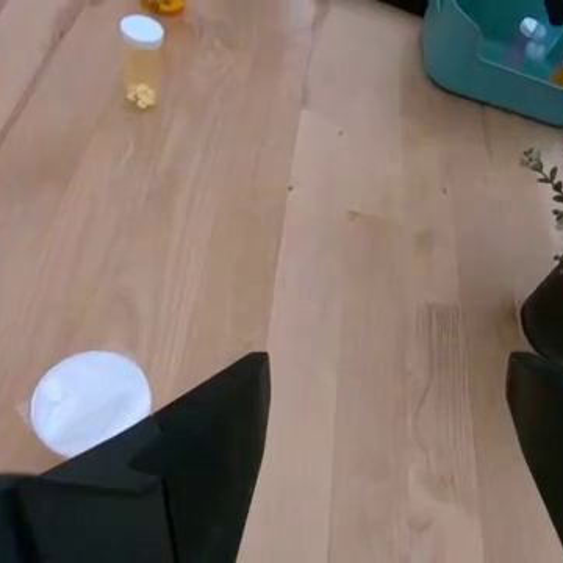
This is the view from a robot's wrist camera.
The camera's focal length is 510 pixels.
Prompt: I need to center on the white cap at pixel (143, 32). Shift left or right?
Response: My answer: left.

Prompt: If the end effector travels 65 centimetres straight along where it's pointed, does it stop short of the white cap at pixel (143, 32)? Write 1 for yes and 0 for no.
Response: 0

